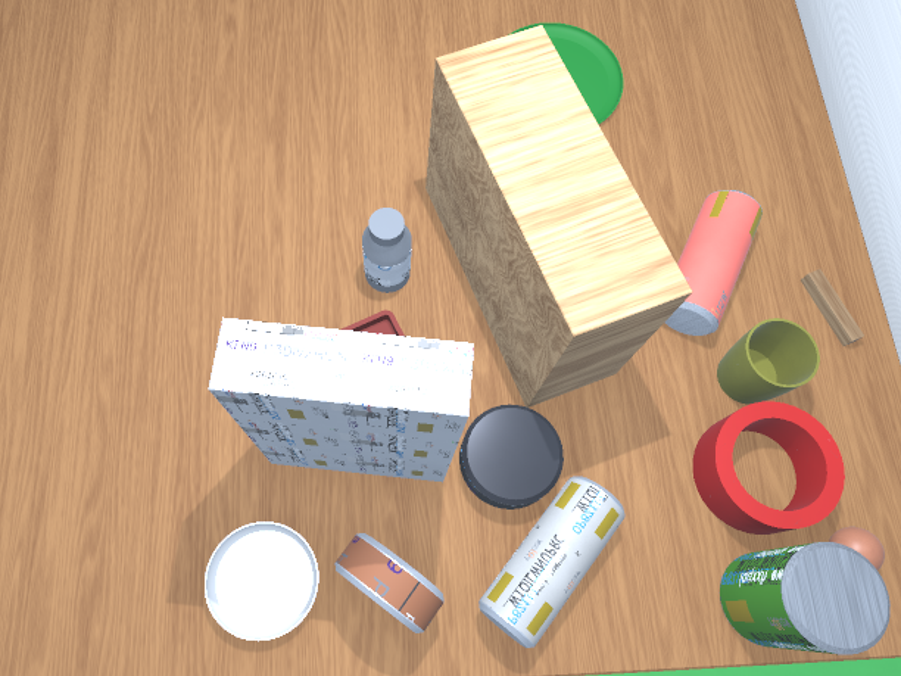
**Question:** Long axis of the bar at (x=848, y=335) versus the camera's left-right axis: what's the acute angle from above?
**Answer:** 66 deg

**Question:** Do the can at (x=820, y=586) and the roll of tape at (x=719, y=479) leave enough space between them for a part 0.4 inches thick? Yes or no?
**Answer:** yes

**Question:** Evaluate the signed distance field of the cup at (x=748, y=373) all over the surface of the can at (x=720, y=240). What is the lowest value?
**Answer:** 0.8 inches

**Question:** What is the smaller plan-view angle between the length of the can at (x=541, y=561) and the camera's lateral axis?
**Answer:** 52 deg

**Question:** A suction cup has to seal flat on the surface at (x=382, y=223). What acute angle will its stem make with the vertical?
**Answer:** 0 deg

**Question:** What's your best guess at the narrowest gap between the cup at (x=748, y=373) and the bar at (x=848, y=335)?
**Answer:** 2.8 inches

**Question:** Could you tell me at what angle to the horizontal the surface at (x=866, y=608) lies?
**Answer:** 0 deg

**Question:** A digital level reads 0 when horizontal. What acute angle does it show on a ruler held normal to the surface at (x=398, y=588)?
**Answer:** 78 deg

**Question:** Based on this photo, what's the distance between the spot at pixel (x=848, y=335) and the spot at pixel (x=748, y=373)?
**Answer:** 5.4 inches

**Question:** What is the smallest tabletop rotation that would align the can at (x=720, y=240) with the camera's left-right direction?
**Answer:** 64 deg

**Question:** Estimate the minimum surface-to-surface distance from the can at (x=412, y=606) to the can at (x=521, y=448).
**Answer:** 3.3 inches

